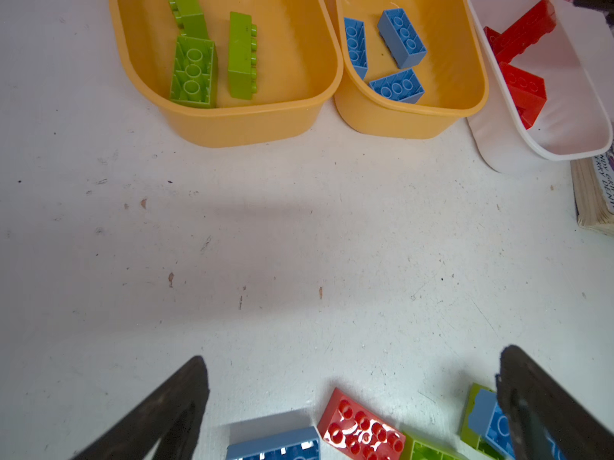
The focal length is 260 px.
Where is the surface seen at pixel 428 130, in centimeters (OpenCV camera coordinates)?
(13.3, -10.2, 26.9)

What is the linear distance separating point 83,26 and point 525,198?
1.663 feet

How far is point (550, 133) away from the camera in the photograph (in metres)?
0.337

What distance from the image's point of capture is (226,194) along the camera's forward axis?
9.52 inches

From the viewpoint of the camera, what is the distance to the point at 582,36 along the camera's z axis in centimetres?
43.7

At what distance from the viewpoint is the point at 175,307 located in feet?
0.702

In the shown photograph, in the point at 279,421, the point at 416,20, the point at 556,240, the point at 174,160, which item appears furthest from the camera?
the point at 416,20

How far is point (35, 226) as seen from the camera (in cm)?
21.1

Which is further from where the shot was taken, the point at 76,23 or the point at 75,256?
the point at 76,23

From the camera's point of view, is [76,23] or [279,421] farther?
[76,23]

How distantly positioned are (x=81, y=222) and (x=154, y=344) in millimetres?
104

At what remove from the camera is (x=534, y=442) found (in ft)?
0.235

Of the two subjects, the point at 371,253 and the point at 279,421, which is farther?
the point at 371,253

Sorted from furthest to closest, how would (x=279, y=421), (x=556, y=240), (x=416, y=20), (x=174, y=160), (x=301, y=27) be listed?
(x=416, y=20) → (x=556, y=240) → (x=301, y=27) → (x=174, y=160) → (x=279, y=421)

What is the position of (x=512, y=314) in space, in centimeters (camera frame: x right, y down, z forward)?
(22.9, 8.8, 26.7)

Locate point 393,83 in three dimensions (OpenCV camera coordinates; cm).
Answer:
(9.7, -15.2, 27.6)

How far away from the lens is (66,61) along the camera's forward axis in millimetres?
241

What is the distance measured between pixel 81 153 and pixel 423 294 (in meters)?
0.325

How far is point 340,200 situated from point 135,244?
0.589 ft

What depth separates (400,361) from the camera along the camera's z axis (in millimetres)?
234

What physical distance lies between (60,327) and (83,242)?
0.057 metres

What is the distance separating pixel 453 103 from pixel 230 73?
0.247m

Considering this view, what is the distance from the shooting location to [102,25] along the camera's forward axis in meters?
0.253
